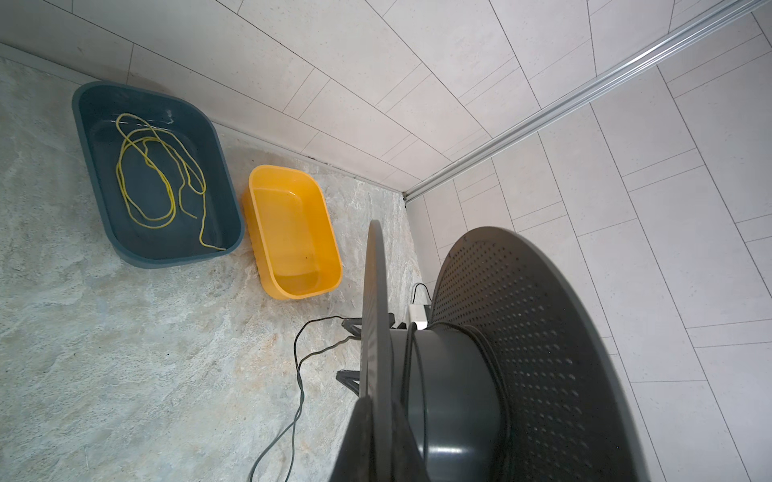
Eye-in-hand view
Q1. For my lab report, what is the width of the yellow tub @ <285, 208>?
1) 12.2 cm 2) 17.1 cm 3) 6.2 cm 4) 8.7 cm
A1. 2) 17.1 cm

Q2. What's the depth of the yellow tub @ <285, 208> in this frame?
1) 82.3 cm 2) 29.4 cm 3) 41.4 cm 4) 58.4 cm
A2. 4) 58.4 cm

Q3. How far into the scene is the dark blue bin @ <167, 246>, counting from the camera?
1) 40.7 cm 2) 22.6 cm 3) 12.5 cm
A3. 1) 40.7 cm

